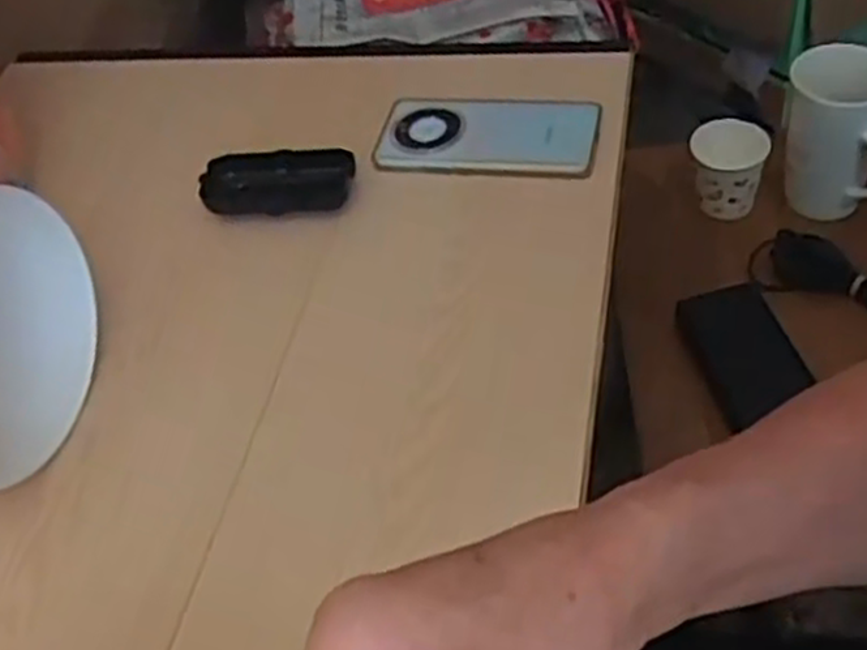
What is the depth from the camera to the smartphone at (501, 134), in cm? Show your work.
Edges: (380, 134), (598, 141)
Actual size parallel to the image plane: about 16.7 cm
Apparent size = sqrt((598 - 380)^2 + (141 - 134)^2) = 218 px
Focal length: about 960 px
Depth = focal length * actual size / apparent size = 960 * 16.7 / 218 = 73.5 cm
